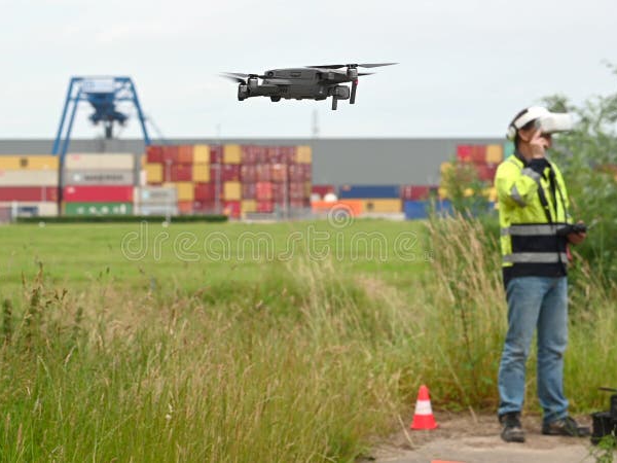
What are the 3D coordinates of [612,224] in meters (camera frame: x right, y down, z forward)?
(3.39, -0.07, 11.62)

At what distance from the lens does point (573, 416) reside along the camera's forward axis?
25.8ft

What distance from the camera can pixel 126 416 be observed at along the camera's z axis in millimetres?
4583

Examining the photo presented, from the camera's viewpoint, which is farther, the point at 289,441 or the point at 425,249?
the point at 425,249

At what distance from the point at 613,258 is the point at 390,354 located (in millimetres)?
4215

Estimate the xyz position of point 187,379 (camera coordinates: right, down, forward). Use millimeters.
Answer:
(-592, 723, 5031)

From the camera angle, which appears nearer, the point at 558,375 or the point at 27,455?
the point at 27,455

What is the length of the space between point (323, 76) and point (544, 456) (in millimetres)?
5257

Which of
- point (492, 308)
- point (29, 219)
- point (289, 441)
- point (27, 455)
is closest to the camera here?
point (27, 455)

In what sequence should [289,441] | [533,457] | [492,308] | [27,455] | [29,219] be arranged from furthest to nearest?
[29,219] → [492,308] → [533,457] → [289,441] → [27,455]

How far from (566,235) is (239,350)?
2.37 m

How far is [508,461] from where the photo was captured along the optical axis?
644cm

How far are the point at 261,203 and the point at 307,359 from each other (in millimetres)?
66056

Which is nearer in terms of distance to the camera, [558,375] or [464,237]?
[558,375]

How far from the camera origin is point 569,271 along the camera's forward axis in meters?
11.5

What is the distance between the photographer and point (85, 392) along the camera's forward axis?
4.73 metres

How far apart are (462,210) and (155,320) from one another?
26.7 ft

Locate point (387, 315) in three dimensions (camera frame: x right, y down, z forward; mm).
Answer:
(865, 922, 11368)

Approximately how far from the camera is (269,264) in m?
14.0

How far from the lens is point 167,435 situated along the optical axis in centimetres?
461

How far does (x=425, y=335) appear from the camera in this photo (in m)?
8.57

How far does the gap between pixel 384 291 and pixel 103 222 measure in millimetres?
52125

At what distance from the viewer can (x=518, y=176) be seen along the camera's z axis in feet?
22.3
